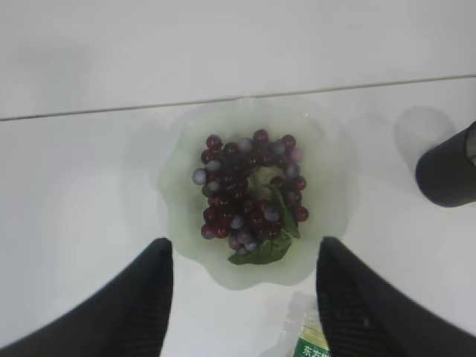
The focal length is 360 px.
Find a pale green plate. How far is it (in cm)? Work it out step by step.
Location: (235, 119)
Endpoints: (246, 98), (262, 282)
Size in the image = √((262 − 246)² + (282 − 98)²) = 185 px
Real size ≈ 22.4 cm
Distance = focal length × real size / size in the image = 360 × 22.4 / 185 = 43.6 cm
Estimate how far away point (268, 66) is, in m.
0.524
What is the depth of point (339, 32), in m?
0.543
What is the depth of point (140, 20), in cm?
53.9
